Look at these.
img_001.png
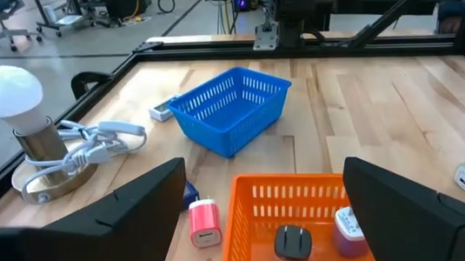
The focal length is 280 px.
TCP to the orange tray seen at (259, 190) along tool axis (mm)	132
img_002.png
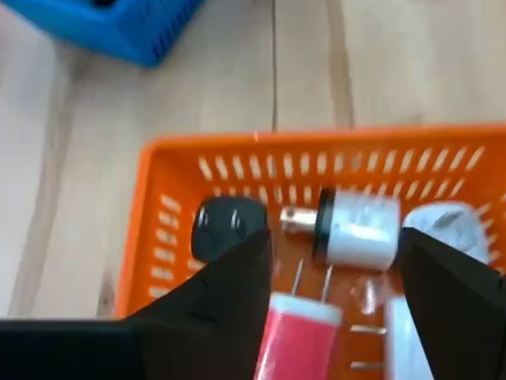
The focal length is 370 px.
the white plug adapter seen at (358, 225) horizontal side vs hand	right
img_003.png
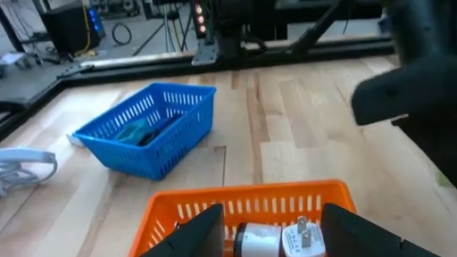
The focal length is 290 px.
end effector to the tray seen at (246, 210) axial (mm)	110
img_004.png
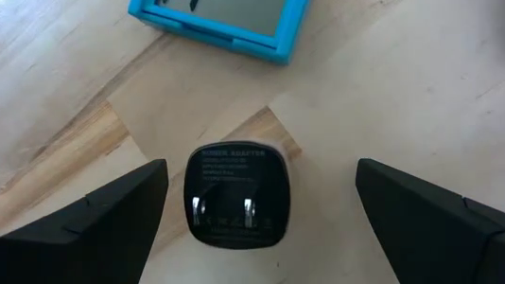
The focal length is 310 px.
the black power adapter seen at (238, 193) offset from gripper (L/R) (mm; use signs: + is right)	-9
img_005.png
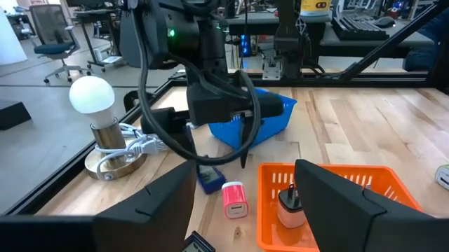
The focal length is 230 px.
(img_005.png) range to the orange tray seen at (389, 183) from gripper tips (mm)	220
